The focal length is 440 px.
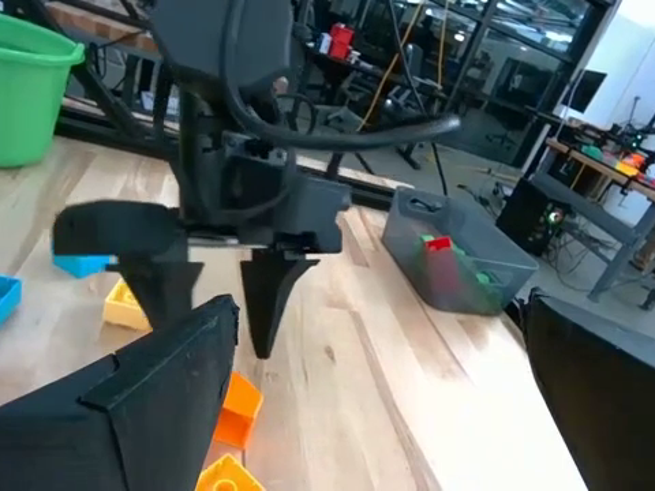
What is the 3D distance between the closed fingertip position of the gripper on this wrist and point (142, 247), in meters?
0.154

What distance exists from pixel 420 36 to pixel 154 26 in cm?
537.9

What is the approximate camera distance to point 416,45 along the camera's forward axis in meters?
4.964

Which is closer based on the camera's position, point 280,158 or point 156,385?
point 156,385

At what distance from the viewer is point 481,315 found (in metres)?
0.554

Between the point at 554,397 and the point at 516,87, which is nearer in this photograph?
the point at 554,397

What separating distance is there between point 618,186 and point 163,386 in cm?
390.7

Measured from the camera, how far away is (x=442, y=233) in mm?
703

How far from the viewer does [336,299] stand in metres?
0.480

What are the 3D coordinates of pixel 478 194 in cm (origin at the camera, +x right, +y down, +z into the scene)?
(154.4, -52.4, 447.1)

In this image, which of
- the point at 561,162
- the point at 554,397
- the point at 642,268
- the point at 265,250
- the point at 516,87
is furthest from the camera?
the point at 516,87

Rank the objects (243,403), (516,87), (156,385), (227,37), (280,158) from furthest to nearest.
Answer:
(516,87)
(243,403)
(280,158)
(227,37)
(156,385)

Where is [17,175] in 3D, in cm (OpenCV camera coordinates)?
(-33.5, -7.6, 48.9)

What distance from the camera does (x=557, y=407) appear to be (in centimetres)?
9.0

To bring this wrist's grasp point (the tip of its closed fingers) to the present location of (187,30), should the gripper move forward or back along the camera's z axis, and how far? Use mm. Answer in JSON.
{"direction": "forward", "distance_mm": 87}

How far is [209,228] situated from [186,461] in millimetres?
201

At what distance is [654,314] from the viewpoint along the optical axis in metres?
3.194

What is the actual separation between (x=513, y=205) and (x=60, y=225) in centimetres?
381.6

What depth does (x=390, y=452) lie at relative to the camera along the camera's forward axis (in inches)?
12.86

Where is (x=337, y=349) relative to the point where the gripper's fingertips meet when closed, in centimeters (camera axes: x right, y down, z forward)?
(-0.6, 7.8, 29.9)

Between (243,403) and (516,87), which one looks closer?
(243,403)

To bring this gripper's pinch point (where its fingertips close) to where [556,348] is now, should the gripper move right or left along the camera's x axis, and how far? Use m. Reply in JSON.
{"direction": "right", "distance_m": 0.032}

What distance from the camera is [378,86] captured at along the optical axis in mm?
4643

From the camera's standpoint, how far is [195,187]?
261mm

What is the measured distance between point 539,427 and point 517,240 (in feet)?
11.272

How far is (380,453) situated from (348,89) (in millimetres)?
4722

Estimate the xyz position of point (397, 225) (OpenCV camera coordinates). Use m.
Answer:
(0.098, -0.028, 0.615)
